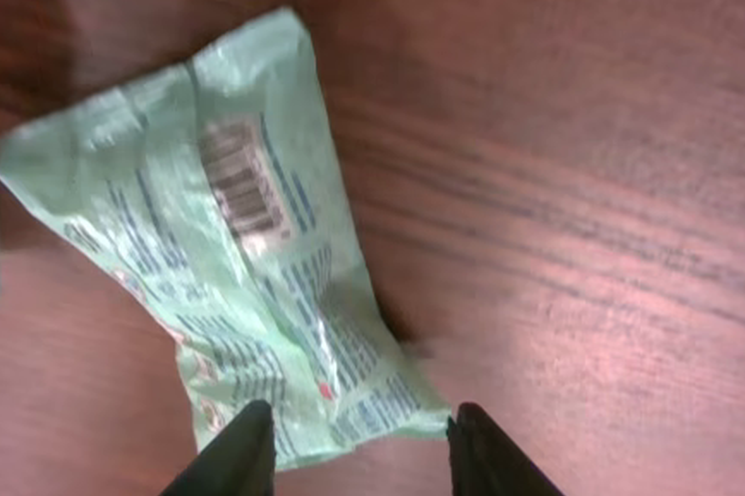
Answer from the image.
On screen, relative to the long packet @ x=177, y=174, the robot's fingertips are lower.
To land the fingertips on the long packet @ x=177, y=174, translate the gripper 4.2 cm to the left, 2.9 cm up and 4.8 cm forward.
